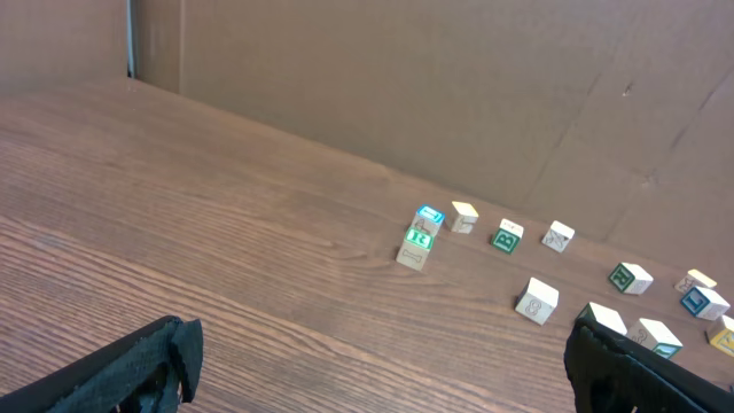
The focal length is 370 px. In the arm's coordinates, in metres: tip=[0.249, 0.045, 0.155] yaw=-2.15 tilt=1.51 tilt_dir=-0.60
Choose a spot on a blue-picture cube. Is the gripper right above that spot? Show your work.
Blue-picture cube: at (430, 216)
Where the gripper would land: below the image
Gap right in the image ~ 0.119 m
Gap up in the image ~ 0.324 m
Image right, in the arm's axes = (cos(yaw), sin(yaw)) = (cos(-2.15), sin(-2.15)) = (-0.547, -0.837)
Image up, in the arm's axes = (-sin(yaw), cos(yaw)) = (0.837, -0.547)
Move = gap right * image right + gap up * image up = 0.119 * (-0.547, -0.837) + 0.324 * (0.837, -0.547) = (0.206, -0.277) m
Target = tip + move = (0.249, 0.045) + (0.206, -0.277) = (0.455, -0.232) m
Length of the move = sqrt(0.206**2 + (-0.277)**2) = 0.345 m
Lined up (within 0.02 m)? 0.345 >= 0.02, so no
